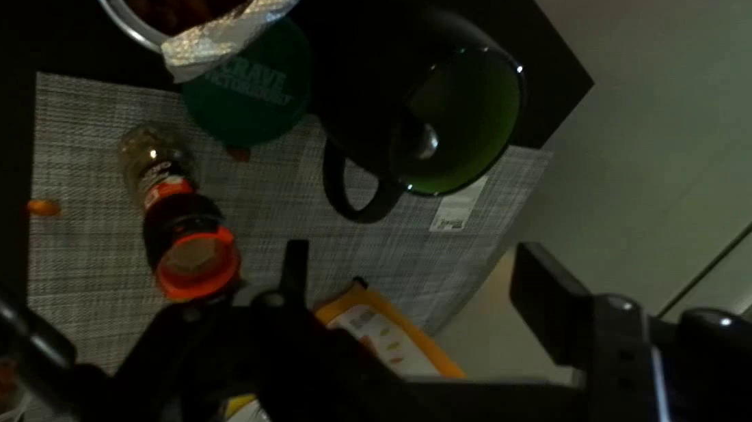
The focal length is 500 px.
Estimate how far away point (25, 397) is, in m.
0.36
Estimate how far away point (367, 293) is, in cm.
45.1
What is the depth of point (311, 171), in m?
0.37
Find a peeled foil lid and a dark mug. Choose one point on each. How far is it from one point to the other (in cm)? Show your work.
Peeled foil lid: at (203, 47), depth ≈ 22.8 cm
Dark mug: at (422, 95), depth ≈ 24.5 cm
Difference in the image plane ≈ 10.5 cm
Depth difference = 24.5 - 22.8 = 1.7 cm
Straight-line distance = √(difference in the image plane² + depth difference²) = √(10.5² + 1.7²) = 10.6 cm
